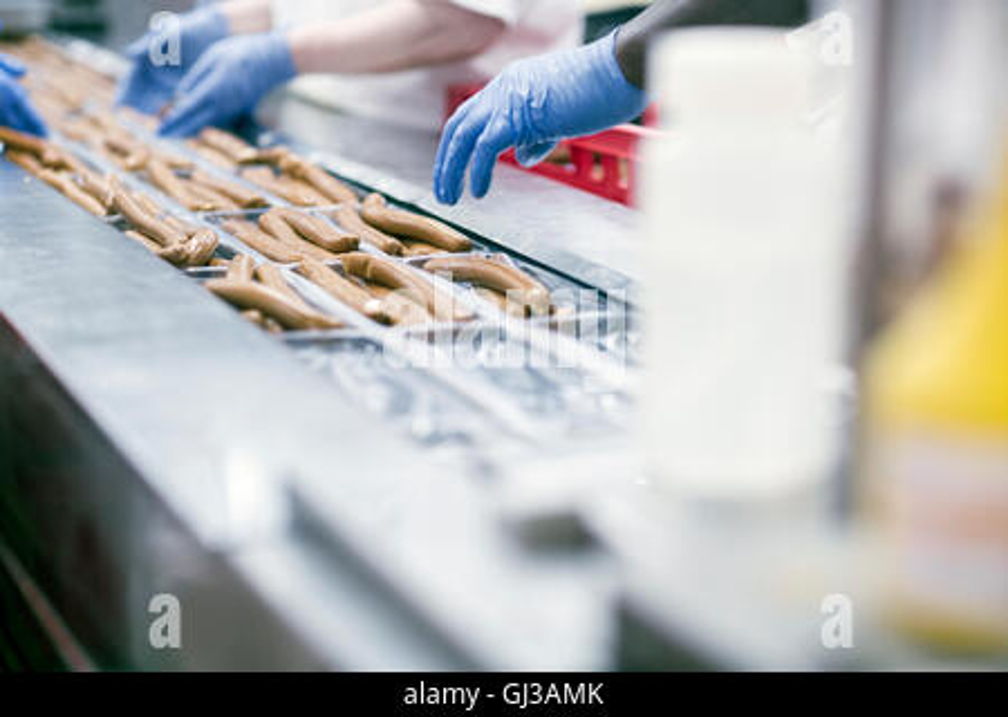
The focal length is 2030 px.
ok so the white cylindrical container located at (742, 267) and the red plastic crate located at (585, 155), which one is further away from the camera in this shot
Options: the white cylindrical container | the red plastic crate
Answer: the red plastic crate
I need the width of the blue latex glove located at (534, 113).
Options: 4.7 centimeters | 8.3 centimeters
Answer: 8.3 centimeters
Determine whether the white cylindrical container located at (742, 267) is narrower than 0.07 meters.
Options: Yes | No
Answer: No
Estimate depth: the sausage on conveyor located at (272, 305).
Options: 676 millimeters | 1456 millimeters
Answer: 1456 millimeters
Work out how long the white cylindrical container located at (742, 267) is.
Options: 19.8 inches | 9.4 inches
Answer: 9.4 inches
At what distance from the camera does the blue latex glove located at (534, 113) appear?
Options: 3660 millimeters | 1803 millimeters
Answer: 1803 millimeters
